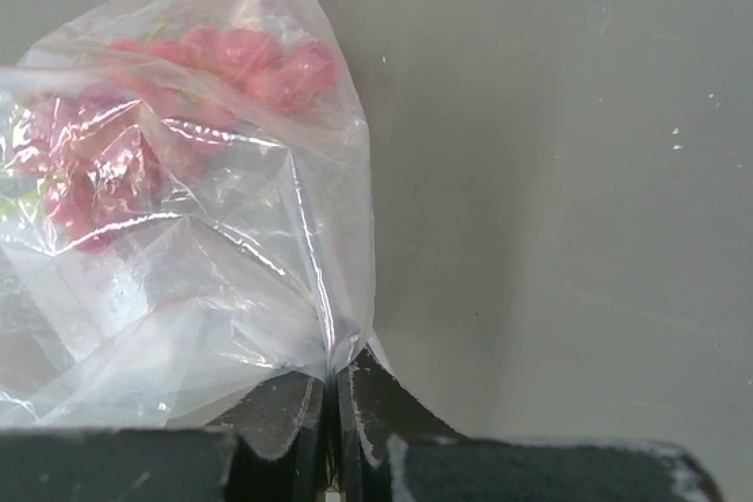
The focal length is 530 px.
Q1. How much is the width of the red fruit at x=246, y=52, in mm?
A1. 27

